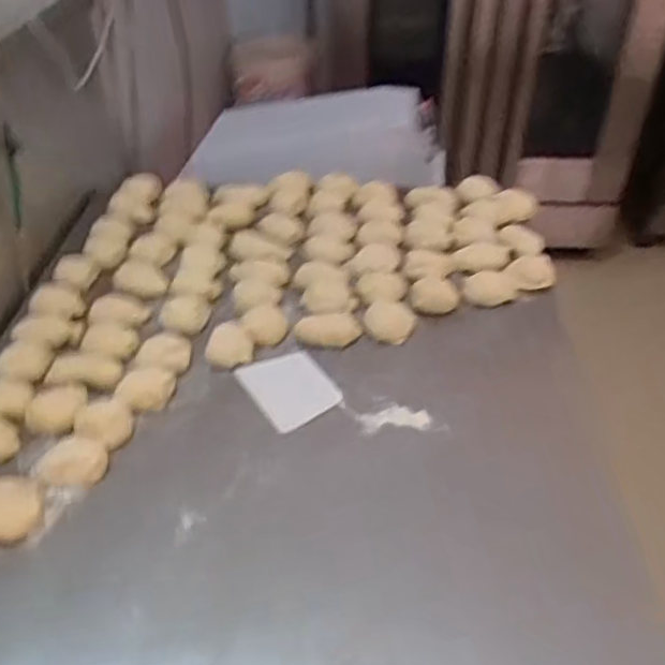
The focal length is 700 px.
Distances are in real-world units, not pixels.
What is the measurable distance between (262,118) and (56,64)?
1.679 feet

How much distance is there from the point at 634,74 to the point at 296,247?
5.144ft

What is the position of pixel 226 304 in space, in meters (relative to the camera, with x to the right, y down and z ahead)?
(-0.159, -0.042, 1.042)

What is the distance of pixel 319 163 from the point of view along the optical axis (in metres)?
1.507

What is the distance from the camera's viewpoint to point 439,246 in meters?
1.135

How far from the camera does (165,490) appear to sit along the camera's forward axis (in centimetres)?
73.6

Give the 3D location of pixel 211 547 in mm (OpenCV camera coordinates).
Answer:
(-124, 221, 696)

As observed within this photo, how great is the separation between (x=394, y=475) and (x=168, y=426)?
0.270 m

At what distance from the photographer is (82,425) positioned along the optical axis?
780 mm

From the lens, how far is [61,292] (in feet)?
3.300

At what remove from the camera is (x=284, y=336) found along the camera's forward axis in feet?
3.128

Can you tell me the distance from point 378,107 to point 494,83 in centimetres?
95.6

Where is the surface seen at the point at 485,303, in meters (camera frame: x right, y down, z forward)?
(0.218, -0.041, 1.026)

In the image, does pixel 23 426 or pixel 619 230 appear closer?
pixel 23 426

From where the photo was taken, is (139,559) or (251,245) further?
(251,245)

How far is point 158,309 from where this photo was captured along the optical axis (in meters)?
1.004

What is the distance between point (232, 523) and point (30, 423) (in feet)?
0.950

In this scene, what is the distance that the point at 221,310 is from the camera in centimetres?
102.8

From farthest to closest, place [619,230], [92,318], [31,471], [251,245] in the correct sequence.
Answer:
1. [619,230]
2. [251,245]
3. [92,318]
4. [31,471]

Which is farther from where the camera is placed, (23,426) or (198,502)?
(23,426)

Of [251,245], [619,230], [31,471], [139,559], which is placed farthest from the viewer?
[619,230]

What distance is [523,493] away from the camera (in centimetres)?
77.5

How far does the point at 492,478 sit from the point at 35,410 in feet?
1.760
